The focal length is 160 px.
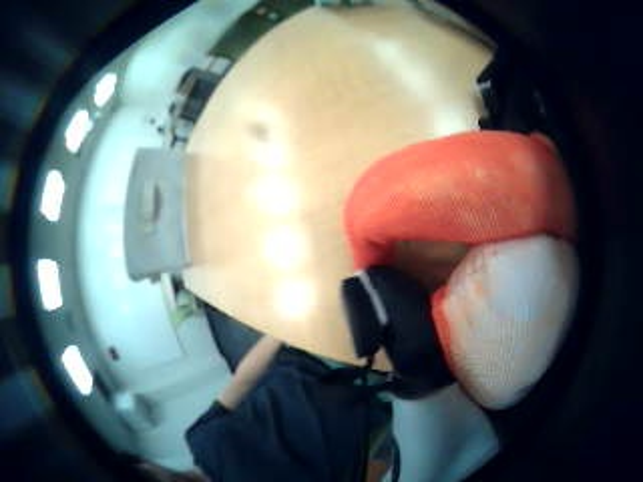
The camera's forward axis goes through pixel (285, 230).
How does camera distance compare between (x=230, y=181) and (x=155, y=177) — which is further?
(x=155, y=177)

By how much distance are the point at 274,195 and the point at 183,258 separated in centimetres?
34.2

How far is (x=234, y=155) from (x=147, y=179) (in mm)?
323

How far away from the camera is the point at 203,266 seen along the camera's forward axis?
24.9 centimetres

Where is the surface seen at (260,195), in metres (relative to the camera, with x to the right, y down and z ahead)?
(-0.021, -0.029, 0.125)

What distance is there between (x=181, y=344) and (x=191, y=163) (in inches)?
125.16

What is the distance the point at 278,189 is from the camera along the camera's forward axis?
0.110 m

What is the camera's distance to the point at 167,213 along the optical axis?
0.327 meters

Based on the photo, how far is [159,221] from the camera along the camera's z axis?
1.015ft

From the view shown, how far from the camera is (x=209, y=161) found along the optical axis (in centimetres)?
21.7

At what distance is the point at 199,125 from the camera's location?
29.6 centimetres

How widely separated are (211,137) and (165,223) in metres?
0.241

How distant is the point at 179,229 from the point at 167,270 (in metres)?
0.104

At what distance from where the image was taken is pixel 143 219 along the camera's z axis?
281 millimetres

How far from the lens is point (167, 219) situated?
0.324 metres

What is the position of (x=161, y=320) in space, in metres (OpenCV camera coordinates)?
(-2.058, 1.490, 1.891)

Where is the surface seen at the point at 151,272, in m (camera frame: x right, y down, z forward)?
(-0.302, 0.093, 0.273)

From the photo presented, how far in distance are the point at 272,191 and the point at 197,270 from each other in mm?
261

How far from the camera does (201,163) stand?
0.831 ft
